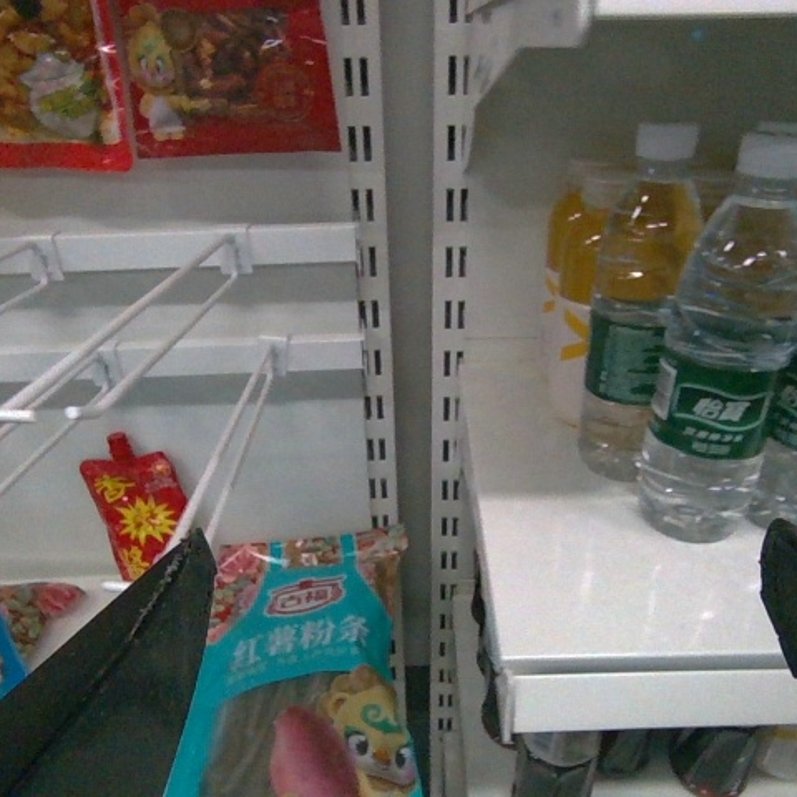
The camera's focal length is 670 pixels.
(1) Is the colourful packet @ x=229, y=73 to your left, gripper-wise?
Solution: Yes
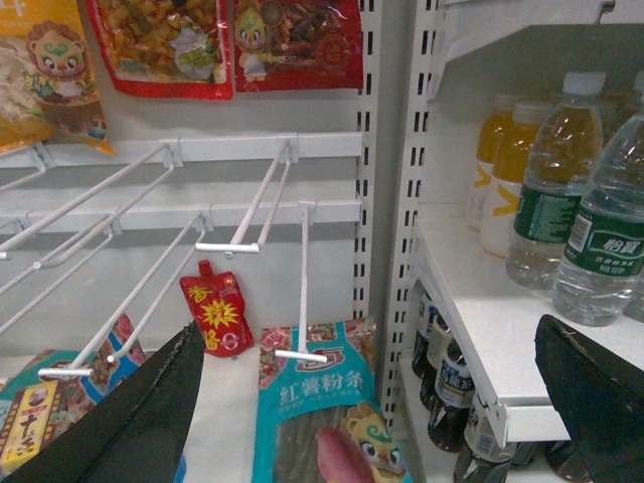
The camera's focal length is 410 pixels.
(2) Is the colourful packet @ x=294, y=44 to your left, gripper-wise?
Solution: Yes
